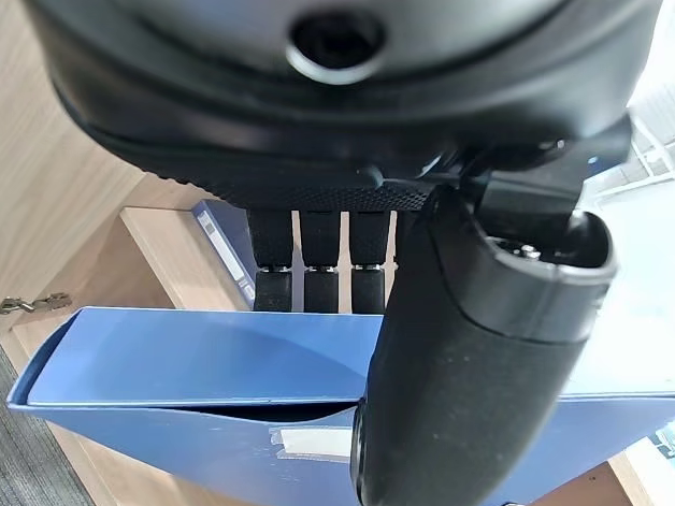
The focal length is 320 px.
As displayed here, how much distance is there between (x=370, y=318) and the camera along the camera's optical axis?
11.4 centimetres

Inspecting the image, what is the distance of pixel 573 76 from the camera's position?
0.051 metres

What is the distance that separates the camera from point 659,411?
121 millimetres

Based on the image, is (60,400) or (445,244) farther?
(60,400)

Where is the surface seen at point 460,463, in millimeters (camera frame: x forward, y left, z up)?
(68, -27, -46)

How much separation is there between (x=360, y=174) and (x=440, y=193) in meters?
0.016

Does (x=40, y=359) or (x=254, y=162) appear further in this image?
(x=40, y=359)

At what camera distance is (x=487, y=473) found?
7.0 centimetres

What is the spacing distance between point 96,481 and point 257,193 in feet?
2.077

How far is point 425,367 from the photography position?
6.4 centimetres

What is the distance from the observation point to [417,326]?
0.211ft

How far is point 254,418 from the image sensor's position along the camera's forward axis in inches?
3.96

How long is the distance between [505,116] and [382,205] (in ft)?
0.178

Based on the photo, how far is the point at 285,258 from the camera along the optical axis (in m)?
0.144

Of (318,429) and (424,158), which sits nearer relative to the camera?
(424,158)

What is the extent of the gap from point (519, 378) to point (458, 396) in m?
0.012

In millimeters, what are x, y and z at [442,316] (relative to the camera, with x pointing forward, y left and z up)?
(60, -20, -12)
